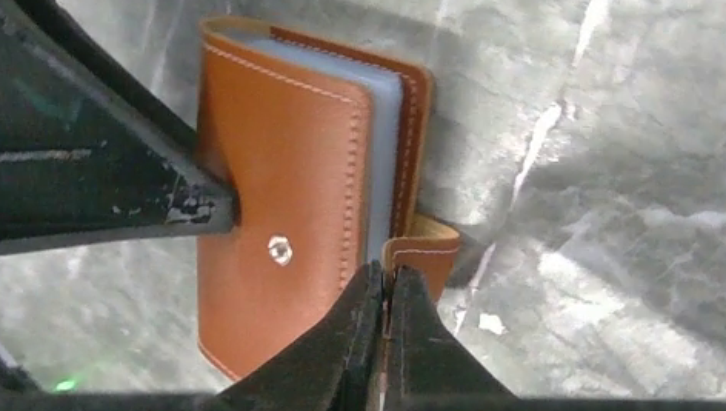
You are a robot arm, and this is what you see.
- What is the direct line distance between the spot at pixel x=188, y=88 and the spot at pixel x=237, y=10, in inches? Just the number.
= 1.6
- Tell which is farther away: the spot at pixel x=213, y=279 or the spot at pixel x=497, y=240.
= spot at pixel x=213, y=279
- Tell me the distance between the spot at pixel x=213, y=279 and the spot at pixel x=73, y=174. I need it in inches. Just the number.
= 2.1
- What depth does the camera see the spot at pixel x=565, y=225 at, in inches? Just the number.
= 6.1
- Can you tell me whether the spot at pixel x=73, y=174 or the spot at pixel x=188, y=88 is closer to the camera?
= spot at pixel x=73, y=174
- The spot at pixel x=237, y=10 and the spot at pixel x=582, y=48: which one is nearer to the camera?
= spot at pixel x=582, y=48
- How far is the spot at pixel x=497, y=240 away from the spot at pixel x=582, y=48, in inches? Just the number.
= 2.1
